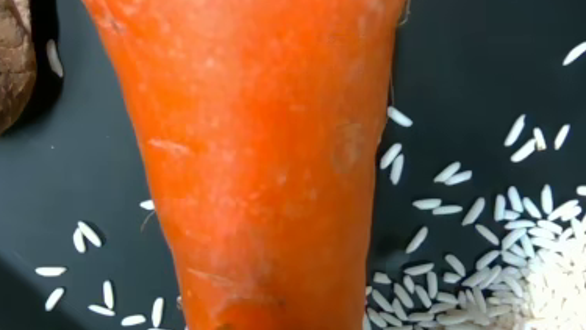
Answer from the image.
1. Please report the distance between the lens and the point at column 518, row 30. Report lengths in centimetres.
Approx. 10.8 centimetres
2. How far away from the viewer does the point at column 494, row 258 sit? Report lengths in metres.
Approx. 0.115 metres
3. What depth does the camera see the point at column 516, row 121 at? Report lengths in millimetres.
Approx. 111 millimetres
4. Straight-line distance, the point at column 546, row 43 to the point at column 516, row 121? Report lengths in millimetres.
Approx. 17 millimetres
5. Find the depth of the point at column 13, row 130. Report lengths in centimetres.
Approx. 10.6 centimetres
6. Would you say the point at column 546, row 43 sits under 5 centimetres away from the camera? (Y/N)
N
